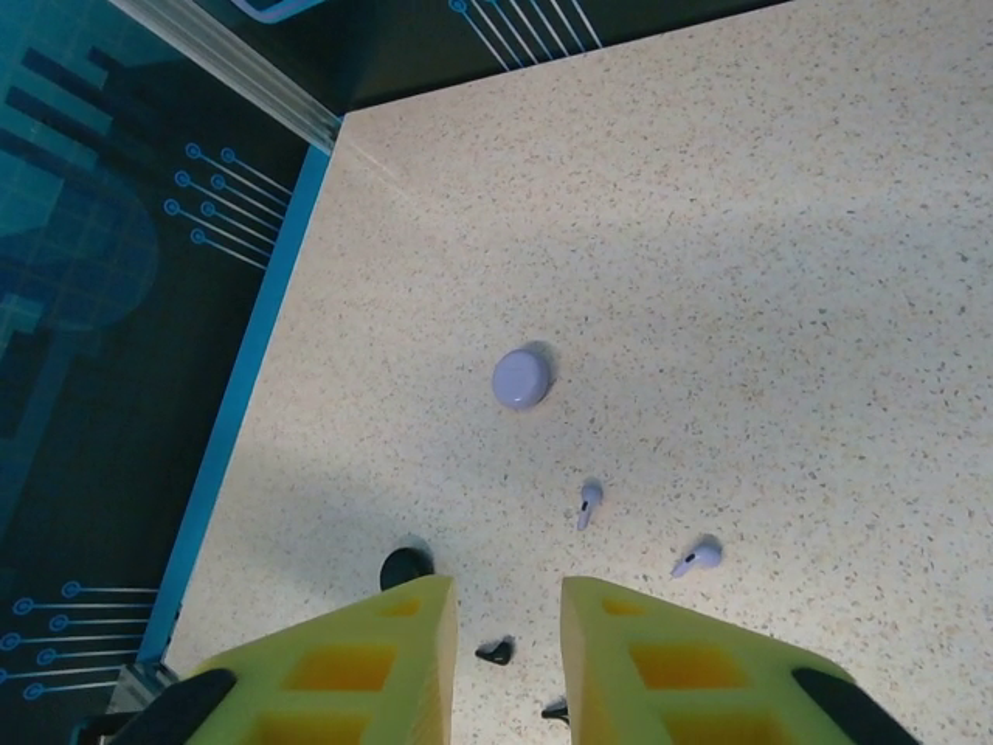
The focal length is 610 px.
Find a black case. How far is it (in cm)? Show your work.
Location: (407, 565)
Opposite edges: (380, 573), (430, 556)
Span in pixels = sqrt((430 - 380)^2 + (573 - 556)^2) = 53 px
Real span ≈ 4.4 cm
Depth = focal length * real span / span in pixels = 610 * 4.4 / 53 = 50.6 cm
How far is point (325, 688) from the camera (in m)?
0.072
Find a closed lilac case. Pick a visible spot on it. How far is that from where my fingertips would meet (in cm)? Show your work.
Where the fingertips would meet: pixel (507, 604), depth ≈ 9.3 cm
Closed lilac case: pixel (520, 377), depth ≈ 48.4 cm
Forward = object depth - fingertip depth = 48.4 - 9.3 = 39.1 cm
Right of the fingertips ≈ 1.6 cm
Down from the fingertips ≈ -3.5 cm
Total distance = sqrt(forward^2 + right^2 + down^2) = sqrt(39.1^2 + 1.6^2 + (-3.5)^2) = 39.3 cm
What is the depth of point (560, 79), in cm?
58.3
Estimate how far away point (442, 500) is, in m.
0.518
